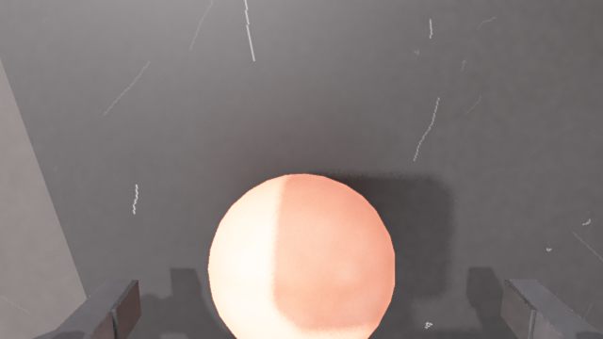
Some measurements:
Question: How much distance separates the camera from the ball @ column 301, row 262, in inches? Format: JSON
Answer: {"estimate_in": 4.4}

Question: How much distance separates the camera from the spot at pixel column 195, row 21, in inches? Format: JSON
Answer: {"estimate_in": 5.7}

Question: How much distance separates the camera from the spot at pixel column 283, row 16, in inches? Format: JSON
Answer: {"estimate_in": 5.8}

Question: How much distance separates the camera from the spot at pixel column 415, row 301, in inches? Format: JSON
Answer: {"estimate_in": 7.1}

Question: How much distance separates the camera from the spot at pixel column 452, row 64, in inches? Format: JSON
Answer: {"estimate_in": 6.1}

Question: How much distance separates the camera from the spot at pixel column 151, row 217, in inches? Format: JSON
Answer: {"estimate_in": 6.4}

